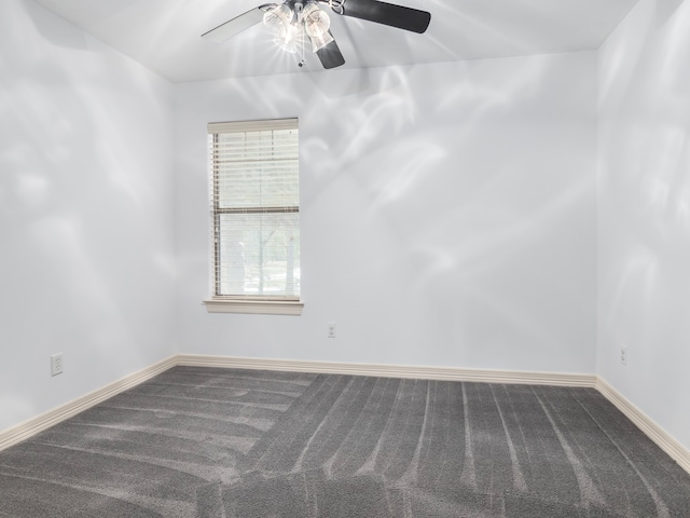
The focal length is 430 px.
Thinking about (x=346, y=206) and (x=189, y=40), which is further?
(x=346, y=206)

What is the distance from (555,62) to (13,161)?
140 inches

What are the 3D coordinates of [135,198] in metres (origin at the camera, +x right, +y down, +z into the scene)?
(-1.59, -0.46, 3.28)

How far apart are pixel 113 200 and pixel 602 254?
347cm

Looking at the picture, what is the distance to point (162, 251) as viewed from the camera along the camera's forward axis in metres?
3.61

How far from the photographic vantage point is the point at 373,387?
10.5ft

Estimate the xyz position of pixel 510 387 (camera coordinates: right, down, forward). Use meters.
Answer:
(1.22, 0.95, 3.17)

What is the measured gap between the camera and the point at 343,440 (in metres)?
2.32

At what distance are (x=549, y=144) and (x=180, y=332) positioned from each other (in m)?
3.37

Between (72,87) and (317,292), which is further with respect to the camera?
(317,292)

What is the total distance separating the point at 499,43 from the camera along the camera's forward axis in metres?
3.00

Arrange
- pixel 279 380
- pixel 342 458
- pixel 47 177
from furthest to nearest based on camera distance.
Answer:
pixel 279 380, pixel 47 177, pixel 342 458

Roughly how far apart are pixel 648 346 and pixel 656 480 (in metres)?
0.77

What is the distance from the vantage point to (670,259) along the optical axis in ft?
7.22

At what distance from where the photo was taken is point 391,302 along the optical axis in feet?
11.3

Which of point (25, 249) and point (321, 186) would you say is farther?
point (321, 186)

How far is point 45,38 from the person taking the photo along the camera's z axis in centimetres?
253

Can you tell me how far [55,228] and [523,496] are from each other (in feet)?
9.37

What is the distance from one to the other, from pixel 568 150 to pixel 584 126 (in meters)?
0.20

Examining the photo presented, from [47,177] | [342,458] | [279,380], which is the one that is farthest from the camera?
[279,380]

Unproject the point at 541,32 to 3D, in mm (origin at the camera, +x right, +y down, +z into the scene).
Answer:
(1297, -1489, 2848)

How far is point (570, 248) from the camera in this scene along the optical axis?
318 centimetres

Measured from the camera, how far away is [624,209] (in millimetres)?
2689
